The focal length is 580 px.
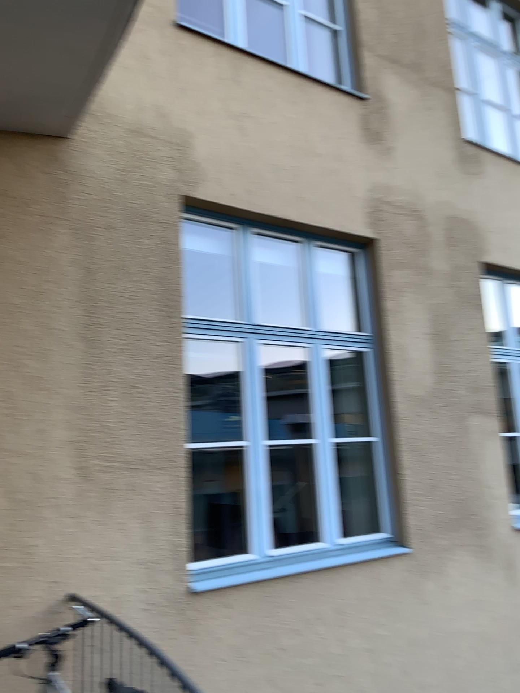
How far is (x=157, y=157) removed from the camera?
3.80 metres

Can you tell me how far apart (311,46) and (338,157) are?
0.97m

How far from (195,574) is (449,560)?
2.18 meters

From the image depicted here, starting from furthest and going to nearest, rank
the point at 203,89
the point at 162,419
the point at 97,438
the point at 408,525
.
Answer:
1. the point at 408,525
2. the point at 203,89
3. the point at 162,419
4. the point at 97,438

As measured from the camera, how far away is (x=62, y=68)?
109 inches

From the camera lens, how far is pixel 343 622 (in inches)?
151

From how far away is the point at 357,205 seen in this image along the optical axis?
4.75 m

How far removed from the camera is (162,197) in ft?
12.4

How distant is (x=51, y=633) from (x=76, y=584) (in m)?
0.57

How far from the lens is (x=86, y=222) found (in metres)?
3.45

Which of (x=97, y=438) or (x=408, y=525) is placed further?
(x=408, y=525)

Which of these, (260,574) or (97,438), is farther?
(260,574)

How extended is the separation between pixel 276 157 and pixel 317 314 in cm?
123

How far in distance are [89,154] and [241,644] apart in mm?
3099

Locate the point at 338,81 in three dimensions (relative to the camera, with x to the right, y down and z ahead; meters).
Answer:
(0.67, -2.18, 4.86)

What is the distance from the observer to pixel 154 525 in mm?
3303

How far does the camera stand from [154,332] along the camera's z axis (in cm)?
354

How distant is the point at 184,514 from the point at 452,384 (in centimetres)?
265

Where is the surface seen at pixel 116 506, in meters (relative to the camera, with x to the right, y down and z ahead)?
(-0.79, 0.93, 3.21)

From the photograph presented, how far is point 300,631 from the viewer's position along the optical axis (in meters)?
3.66

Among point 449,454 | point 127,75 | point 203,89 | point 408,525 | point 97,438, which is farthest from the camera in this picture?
point 449,454

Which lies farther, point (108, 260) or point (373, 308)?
point (373, 308)

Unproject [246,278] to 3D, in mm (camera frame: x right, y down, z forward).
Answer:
(-90, -437, 4184)
